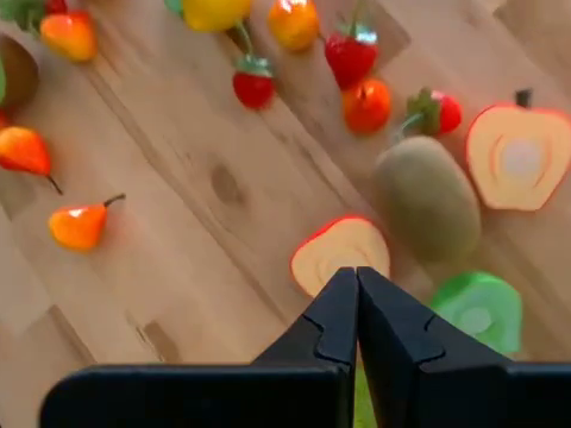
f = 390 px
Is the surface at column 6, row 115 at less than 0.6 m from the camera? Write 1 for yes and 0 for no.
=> 1
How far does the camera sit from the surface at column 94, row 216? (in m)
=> roughly 0.272 m
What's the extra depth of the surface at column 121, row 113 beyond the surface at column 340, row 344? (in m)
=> roughly 0.223 m
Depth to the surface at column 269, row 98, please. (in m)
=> roughly 0.252 m
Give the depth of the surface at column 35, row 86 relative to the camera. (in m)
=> roughly 0.297 m
